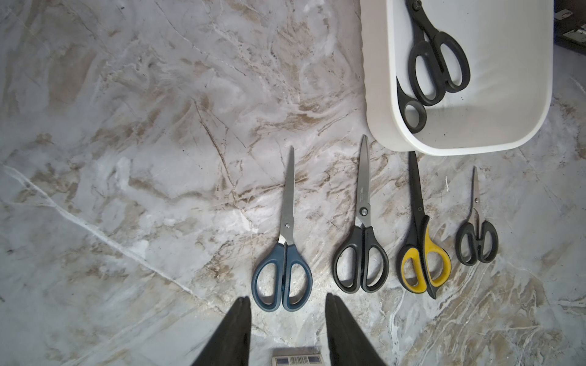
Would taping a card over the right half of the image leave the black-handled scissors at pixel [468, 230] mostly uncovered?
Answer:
No.
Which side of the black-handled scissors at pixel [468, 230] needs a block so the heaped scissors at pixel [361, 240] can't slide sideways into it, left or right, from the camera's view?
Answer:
Left.
